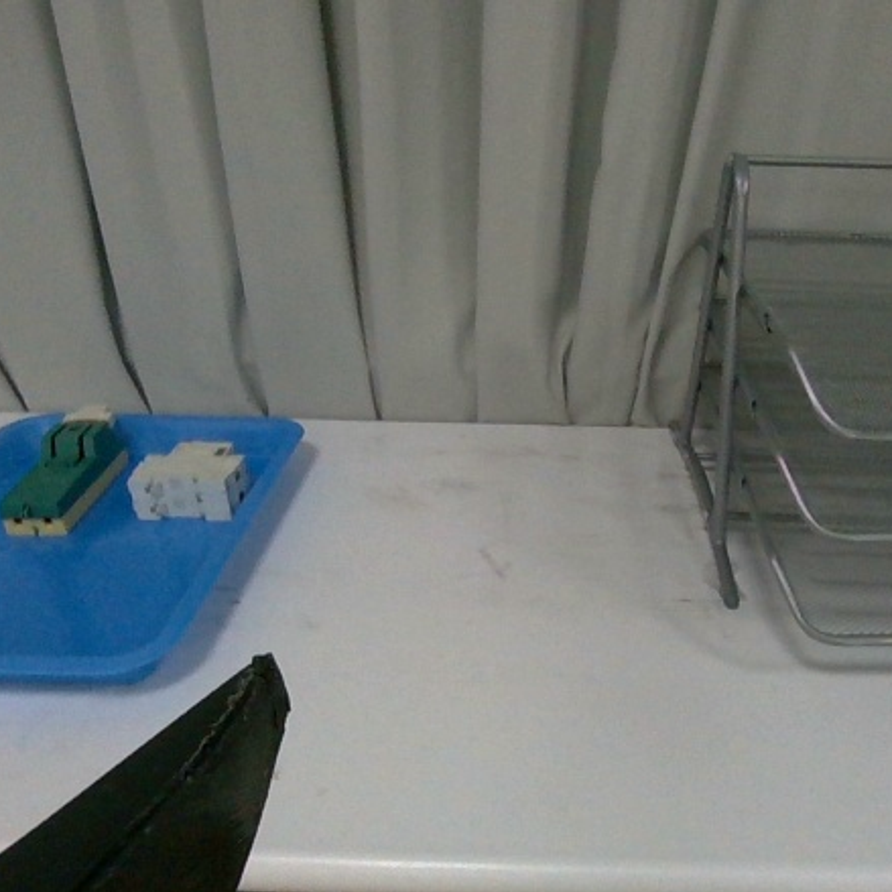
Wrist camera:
1. For my lab report, what is the width of the white block?
[A] 0.084m [B] 0.040m [C] 0.009m [D] 0.019m
A
2. Sanity check: how long is the green-and-cream switch really?
[A] 0.197m [B] 0.121m
B
3. Where along the depth axis is the white block, counting from the camera?
[A] 0.591m [B] 0.328m
A
